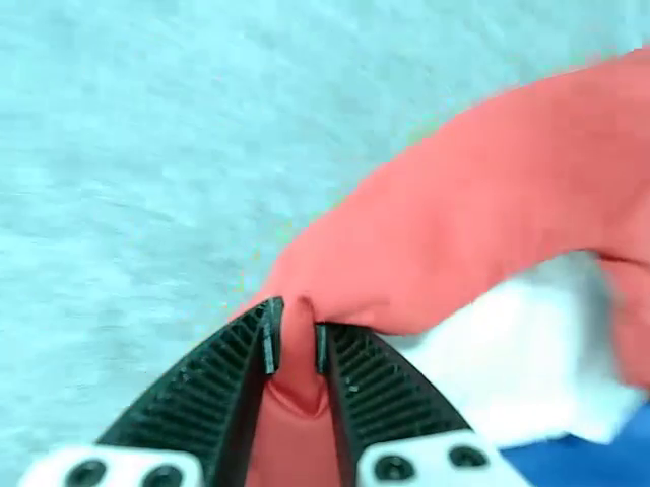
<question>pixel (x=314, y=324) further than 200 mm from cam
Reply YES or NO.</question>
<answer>NO.</answer>
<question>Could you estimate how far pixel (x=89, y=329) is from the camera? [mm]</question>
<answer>I'd say 234 mm.</answer>
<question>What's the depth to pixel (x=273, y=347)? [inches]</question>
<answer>Its depth is about 4.8 in.</answer>
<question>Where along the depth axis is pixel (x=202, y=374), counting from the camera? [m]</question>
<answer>It's about 0.098 m away.</answer>
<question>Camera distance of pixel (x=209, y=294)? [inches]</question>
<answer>Estimated at 9.0 in.</answer>
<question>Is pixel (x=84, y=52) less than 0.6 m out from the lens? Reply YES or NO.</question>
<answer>YES.</answer>
